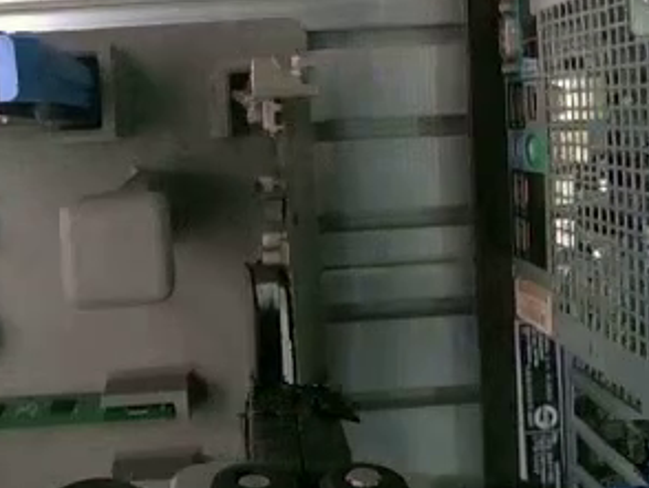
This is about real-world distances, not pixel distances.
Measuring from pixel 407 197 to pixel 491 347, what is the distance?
0.237 ft

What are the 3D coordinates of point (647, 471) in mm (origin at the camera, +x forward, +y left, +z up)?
(267, -93, -65)

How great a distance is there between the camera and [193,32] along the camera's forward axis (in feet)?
1.174

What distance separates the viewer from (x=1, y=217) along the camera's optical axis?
1.176ft

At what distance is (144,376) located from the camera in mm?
376

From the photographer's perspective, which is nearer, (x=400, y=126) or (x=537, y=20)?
(x=537, y=20)

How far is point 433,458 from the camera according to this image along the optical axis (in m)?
0.401

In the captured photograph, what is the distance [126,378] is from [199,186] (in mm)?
88

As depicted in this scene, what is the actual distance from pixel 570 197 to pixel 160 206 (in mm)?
153

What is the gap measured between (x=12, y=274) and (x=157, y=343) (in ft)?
0.225

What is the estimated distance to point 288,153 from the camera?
0.988 ft

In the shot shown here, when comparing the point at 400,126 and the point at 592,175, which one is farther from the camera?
the point at 400,126

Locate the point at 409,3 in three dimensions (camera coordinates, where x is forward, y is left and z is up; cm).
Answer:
(37.2, -3.7, 10.4)

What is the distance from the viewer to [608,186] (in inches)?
11.03

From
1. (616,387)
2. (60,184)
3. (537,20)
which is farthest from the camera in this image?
(60,184)

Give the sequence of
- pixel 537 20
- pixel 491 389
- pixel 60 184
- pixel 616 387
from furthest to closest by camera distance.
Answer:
1. pixel 491 389
2. pixel 60 184
3. pixel 537 20
4. pixel 616 387

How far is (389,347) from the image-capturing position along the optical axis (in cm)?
39.2

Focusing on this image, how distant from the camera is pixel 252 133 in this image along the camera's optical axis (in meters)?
0.362

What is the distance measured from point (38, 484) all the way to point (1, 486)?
0.016 m

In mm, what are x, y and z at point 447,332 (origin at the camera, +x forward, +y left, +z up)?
(394, -53, -38)

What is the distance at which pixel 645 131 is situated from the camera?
251 mm

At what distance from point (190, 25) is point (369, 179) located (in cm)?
10.2

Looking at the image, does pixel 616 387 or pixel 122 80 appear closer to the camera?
pixel 616 387
